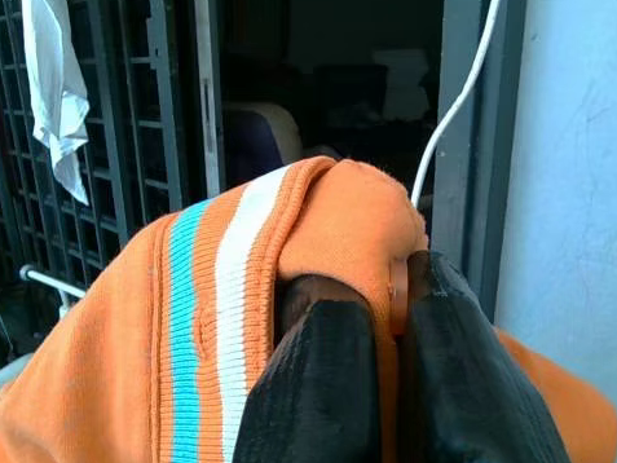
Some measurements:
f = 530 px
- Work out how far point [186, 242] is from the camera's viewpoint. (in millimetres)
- I'd say 105mm.
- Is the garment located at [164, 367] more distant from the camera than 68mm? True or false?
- True
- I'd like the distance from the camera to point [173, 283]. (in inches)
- About 4.1in.
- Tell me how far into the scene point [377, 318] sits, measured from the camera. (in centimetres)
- The depth is 7.9cm.
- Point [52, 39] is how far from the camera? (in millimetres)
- Estimated at 1013mm.
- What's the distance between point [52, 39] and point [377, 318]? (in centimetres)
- Approximately 112.1cm.
